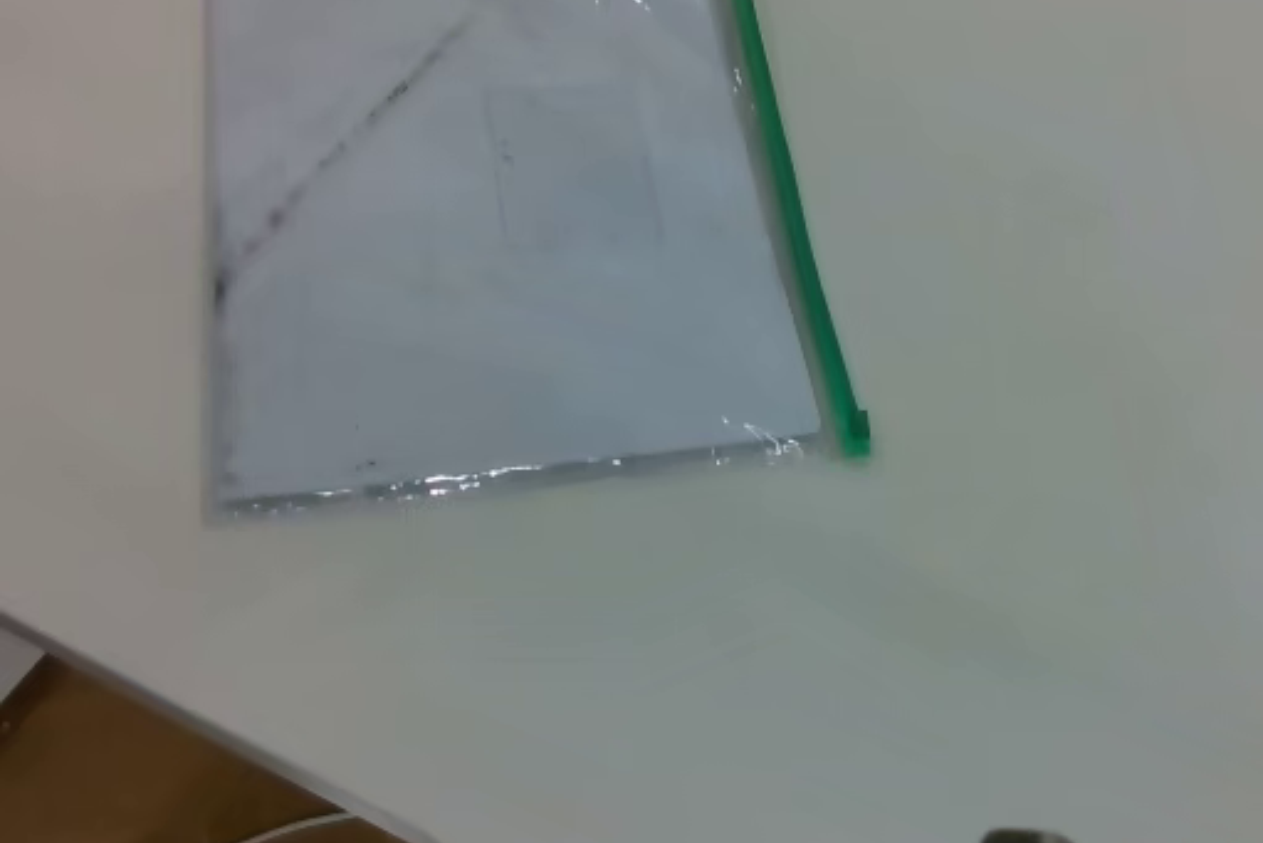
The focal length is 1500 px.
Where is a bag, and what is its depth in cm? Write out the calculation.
Location: (498, 238)
Edges: (211, 222), (761, 181)
Size in the image = √((761 - 211)² + (222 - 181)²) = 552 px
Real size ≈ 22.0 cm
Distance = focal length · real size / size in the image = 1500 · 22.0 / 552 = 59.8 cm
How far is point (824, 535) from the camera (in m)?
0.55
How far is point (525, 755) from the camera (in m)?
0.49
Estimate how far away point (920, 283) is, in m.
0.61
